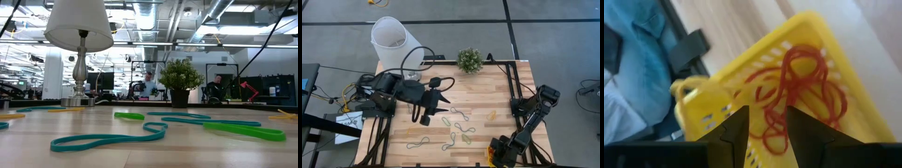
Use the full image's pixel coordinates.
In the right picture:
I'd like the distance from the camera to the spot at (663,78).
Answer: 51.3 centimetres from the camera.
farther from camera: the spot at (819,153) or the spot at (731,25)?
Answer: That would be the spot at (731,25).
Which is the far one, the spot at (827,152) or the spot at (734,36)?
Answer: The spot at (734,36) is further.
